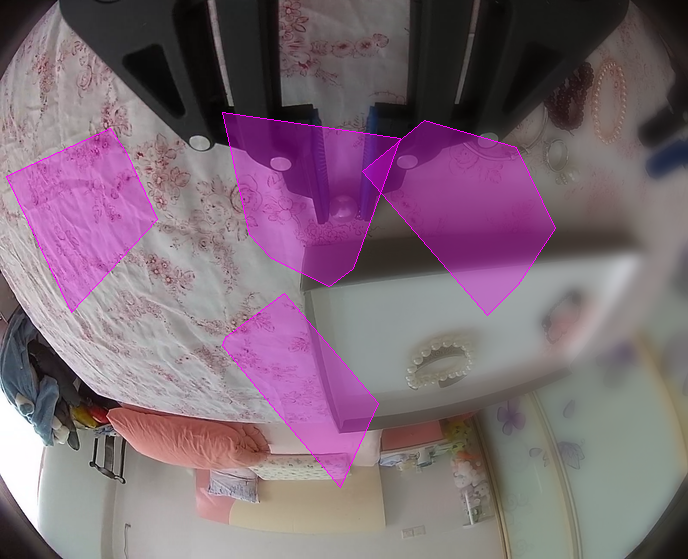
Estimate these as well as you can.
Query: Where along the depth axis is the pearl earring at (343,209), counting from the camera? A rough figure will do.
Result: 12 centimetres
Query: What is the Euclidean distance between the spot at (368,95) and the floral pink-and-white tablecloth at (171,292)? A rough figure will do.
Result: 17 centimetres
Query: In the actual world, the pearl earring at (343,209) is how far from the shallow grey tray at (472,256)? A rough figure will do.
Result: 7 centimetres
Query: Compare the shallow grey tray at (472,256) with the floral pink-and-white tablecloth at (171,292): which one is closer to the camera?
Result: the shallow grey tray
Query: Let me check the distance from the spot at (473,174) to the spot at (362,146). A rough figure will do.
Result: 6 centimetres
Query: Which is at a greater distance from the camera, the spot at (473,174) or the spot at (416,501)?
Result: the spot at (416,501)
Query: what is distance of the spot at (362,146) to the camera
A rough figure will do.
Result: 11 centimetres
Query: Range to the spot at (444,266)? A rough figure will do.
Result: 12 centimetres
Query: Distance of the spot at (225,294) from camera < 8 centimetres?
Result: nope
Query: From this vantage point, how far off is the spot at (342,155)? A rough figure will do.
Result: 11 centimetres
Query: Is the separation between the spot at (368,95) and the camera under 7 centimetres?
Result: nope
